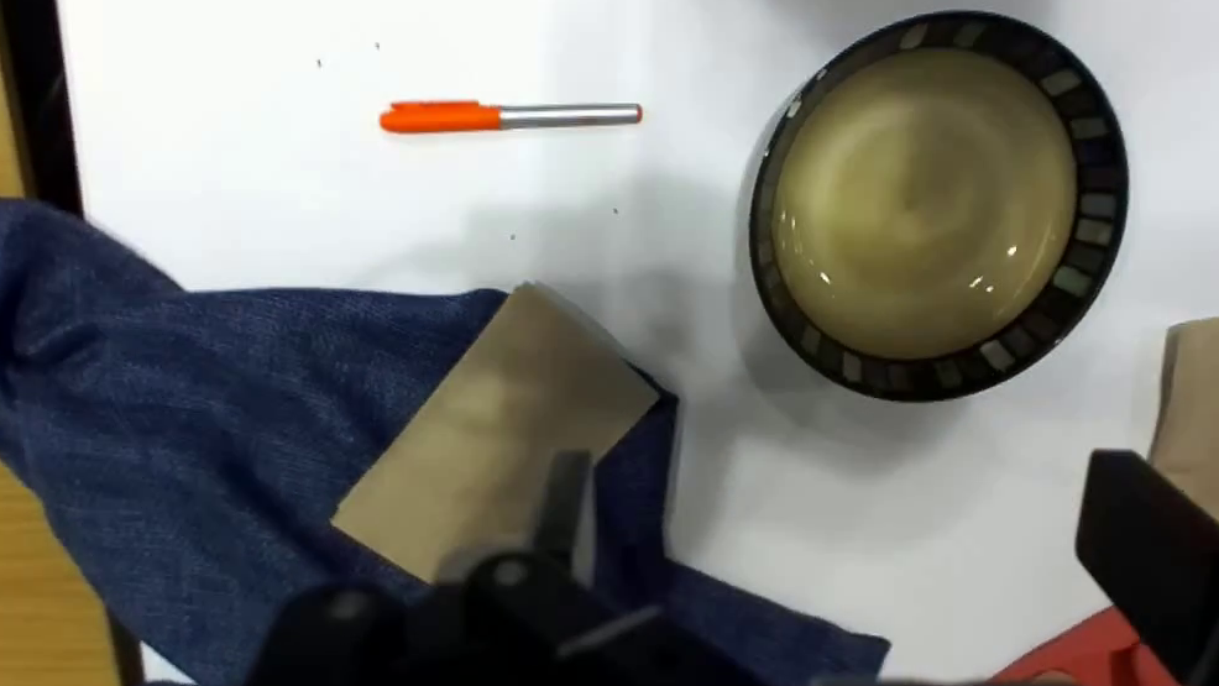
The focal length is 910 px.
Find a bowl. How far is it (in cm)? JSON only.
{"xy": [938, 204], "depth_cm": 51.3}
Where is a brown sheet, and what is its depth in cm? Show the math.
Position in the image: (501, 427)
Opposite edges: (403, 569), (599, 327)
Size in pixels = sqrt((599 - 403)^2 + (569 - 327)^2) = 311 px
True size ≈ 17.4 cm
Distance = focal length * true size / size in pixels = 910 * 17.4 / 311 = 50.9 cm
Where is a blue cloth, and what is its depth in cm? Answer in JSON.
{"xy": [212, 391], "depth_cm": 50.6}
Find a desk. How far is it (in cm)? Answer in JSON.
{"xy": [198, 21], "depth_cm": 46.2}
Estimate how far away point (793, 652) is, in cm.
60.9
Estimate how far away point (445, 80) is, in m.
0.481
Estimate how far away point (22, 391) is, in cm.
48.5
